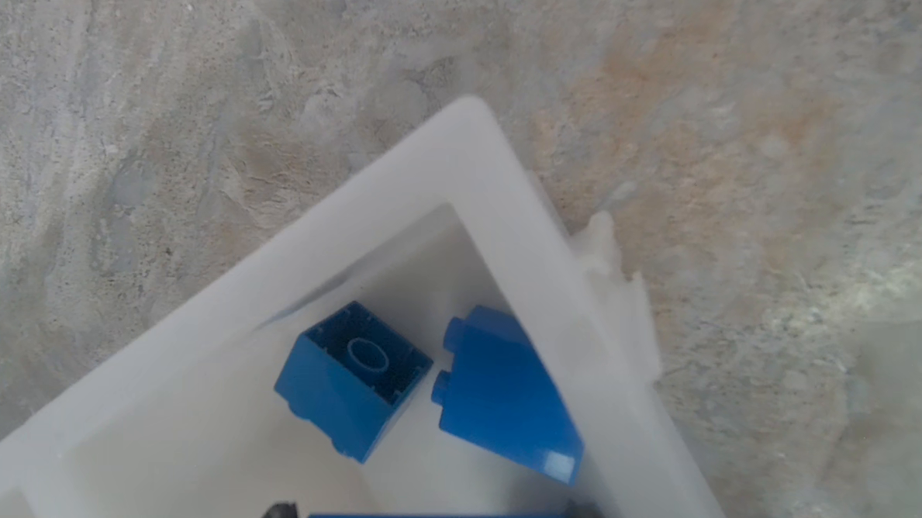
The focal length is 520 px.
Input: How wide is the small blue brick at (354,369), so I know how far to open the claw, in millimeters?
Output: 32mm
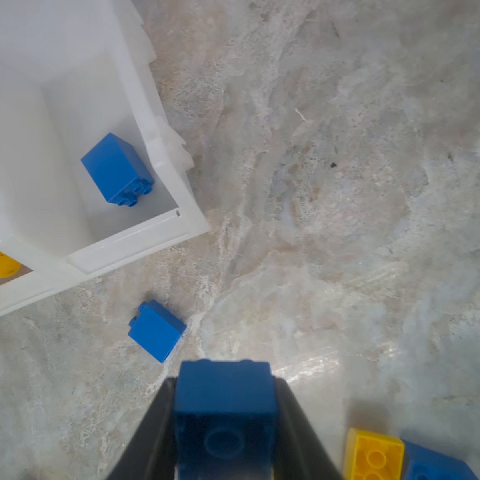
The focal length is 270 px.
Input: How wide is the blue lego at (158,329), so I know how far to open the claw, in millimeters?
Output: 39mm
